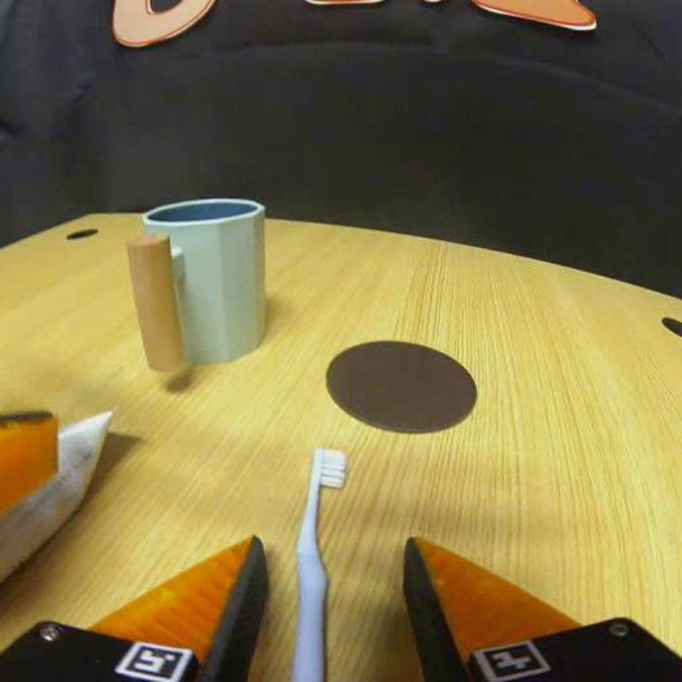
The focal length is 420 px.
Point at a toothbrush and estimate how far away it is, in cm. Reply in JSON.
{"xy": [309, 621], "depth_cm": 11.4}
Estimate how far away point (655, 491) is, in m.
0.162
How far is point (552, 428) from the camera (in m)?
0.206
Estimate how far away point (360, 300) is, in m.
0.330
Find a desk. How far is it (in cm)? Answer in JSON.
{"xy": [637, 478], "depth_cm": 17.1}
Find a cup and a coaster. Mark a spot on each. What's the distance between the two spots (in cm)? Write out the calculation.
Cup: at (214, 277), depth ≈ 20.8 cm
Coaster: at (400, 386), depth ≈ 23.2 cm
Offset across the image ≈ 12.0 cm
Depth offset = 23.2 - 20.8 = 2.4 cm
Straight-line distance = √(offset across the image² + depth offset²) = √(12.0² + 2.4²) = 12.2 cm
